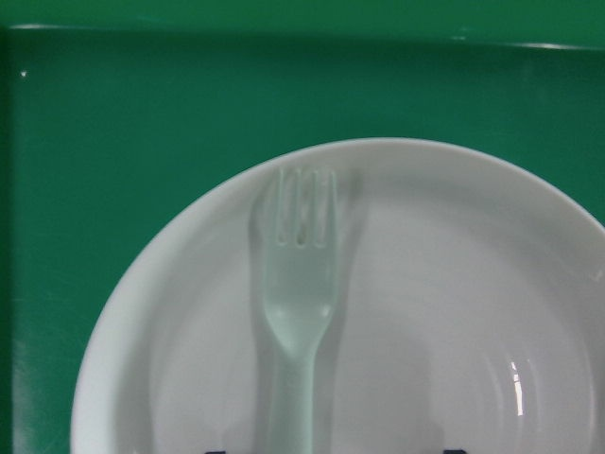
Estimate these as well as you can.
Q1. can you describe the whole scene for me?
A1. a pale plastic fork is lying in a round white dish, with its handle running off the bottom of the photo. the dish sits on a green surface with a raised edge along the top, and small dark shapes poke in at the bottom edge.

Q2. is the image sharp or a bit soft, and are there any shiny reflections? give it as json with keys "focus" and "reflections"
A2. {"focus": "a bit soft", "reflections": true}

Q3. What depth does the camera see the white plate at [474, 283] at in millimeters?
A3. Close to 151 millimeters.

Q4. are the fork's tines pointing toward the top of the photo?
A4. yes, they point up

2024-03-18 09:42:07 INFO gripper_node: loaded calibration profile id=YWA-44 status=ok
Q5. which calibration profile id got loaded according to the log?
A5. the loaded calibration profile id is YWA-44.

